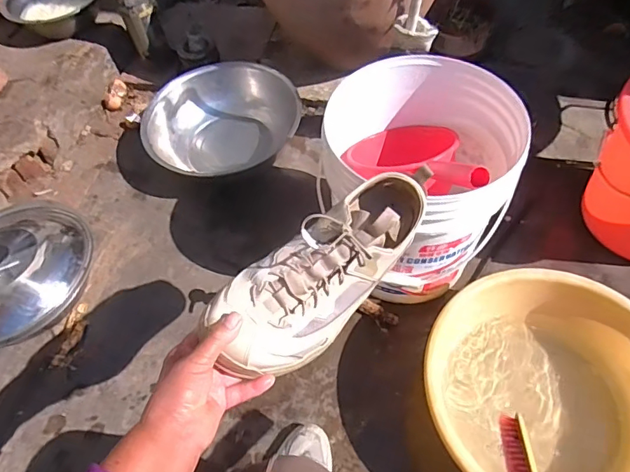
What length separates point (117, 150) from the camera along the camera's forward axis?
1.329 metres

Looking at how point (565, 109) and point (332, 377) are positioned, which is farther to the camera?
point (565, 109)

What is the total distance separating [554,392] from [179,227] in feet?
2.877

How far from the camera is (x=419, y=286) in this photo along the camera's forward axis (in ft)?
2.998

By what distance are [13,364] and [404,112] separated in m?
0.937

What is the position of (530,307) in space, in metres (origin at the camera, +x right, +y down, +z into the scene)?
(0.413, 0.137, 0.924)

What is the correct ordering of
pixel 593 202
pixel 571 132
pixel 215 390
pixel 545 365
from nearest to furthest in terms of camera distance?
1. pixel 215 390
2. pixel 545 365
3. pixel 593 202
4. pixel 571 132

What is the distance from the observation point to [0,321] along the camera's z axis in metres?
0.912

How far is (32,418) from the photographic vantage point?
36.18 inches

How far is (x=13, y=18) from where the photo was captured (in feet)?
4.597

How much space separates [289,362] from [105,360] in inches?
26.31

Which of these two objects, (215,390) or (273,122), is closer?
(215,390)

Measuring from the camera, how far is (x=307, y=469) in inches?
16.73

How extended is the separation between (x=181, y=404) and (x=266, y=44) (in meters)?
1.349

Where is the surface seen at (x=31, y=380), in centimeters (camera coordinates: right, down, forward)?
(-56.6, 28.8, 95.4)

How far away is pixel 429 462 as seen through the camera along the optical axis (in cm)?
88.2

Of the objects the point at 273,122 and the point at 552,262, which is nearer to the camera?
the point at 552,262

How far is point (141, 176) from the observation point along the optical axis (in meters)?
1.241

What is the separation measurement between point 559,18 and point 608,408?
4.134ft

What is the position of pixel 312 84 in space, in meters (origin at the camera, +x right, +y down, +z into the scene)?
(-0.007, -0.430, 1.365)

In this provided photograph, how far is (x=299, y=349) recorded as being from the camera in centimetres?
46.8

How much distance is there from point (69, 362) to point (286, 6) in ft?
3.111

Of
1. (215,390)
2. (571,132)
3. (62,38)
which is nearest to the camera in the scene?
(215,390)
